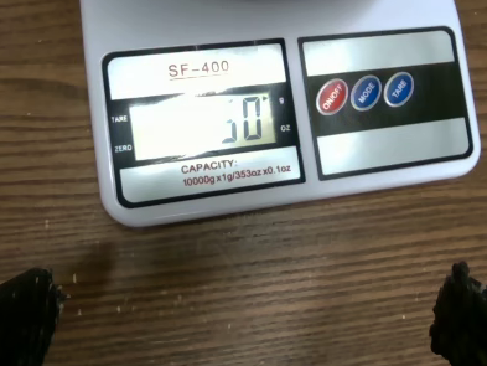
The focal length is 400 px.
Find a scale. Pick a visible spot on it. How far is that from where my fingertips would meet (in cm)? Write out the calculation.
Where the fingertips would meet: pixel (251, 294), depth ≈ 9.5 cm
Scale: pixel (92, 0), depth ≈ 14.8 cm
Forward = object depth - fingertip depth = 14.8 - 9.5 = 5.3 cm
Right of the fingertips ≈ -5.9 cm
Down from the fingertips ≈ -8.9 cm
Straight-line distance = sqrt(forward^2 + right^2 + down^2) = sqrt(5.3^2 + (-5.9)^2 + (-8.9)^2) = 11.9 cm
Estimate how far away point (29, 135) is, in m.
0.156
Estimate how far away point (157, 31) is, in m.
0.149
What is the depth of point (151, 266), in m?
0.152
